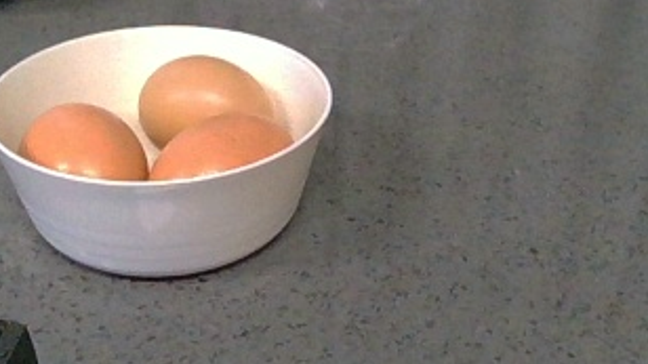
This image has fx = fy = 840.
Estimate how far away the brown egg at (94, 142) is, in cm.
28.7
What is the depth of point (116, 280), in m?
0.277
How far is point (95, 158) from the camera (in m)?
0.268
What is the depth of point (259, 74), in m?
0.329
